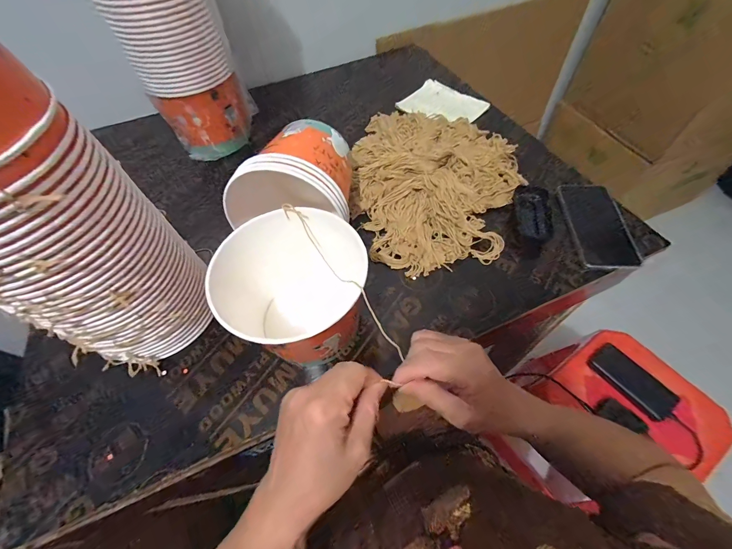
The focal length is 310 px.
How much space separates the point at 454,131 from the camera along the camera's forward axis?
1.899 feet

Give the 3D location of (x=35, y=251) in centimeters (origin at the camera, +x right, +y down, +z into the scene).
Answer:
(-25.8, -1.8, 24.2)

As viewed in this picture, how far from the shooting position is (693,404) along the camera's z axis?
0.66 metres

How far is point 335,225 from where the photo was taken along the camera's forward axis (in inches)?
13.98

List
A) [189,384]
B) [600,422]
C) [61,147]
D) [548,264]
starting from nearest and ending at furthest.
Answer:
1. [61,147]
2. [600,422]
3. [189,384]
4. [548,264]

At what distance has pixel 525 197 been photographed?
516 millimetres

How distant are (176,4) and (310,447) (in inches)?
24.17

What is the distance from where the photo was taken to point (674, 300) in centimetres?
65.1

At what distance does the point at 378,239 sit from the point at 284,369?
0.24 metres

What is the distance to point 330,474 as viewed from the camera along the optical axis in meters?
0.21

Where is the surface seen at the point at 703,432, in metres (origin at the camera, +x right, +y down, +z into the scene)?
(0.681, 0.318, 0.624)

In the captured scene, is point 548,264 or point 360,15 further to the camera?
point 360,15

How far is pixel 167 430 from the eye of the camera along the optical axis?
0.37m

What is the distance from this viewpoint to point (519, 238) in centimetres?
48.2

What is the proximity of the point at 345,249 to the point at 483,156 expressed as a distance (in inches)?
13.67

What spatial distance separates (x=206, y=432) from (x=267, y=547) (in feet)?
0.62

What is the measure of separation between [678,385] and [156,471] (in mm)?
984

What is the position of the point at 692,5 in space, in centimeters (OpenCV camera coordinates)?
(60.1, -49.5, 57.0)

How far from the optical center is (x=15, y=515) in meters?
0.33

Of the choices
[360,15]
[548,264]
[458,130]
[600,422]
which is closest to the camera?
[600,422]

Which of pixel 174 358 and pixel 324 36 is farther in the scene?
pixel 324 36

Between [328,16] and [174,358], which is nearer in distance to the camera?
[174,358]

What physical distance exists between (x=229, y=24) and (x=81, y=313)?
0.65 m
